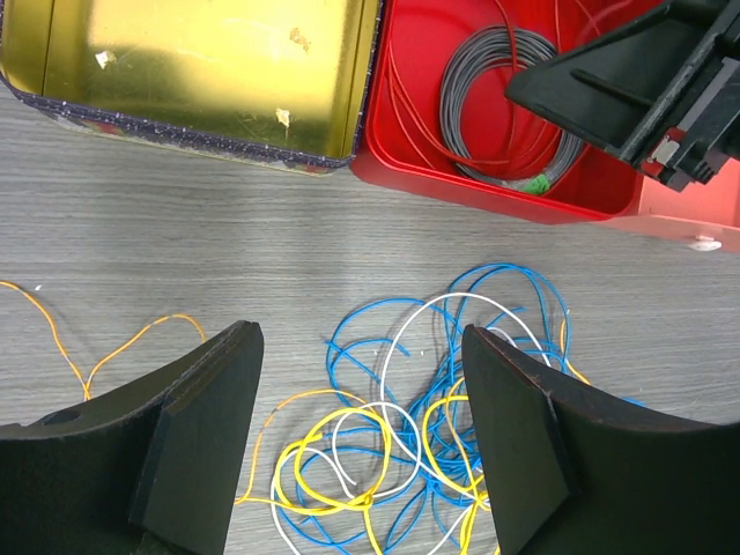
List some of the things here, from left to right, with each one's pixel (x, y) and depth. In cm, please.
1. gold metal tin: [289, 74]; 27.8 cm
2. red plastic box: [423, 35]; 30.5 cm
3. blue wire: [446, 454]; 32.6 cm
4. gray cable coil: [489, 47]; 31.4 cm
5. red wire: [526, 163]; 33.2 cm

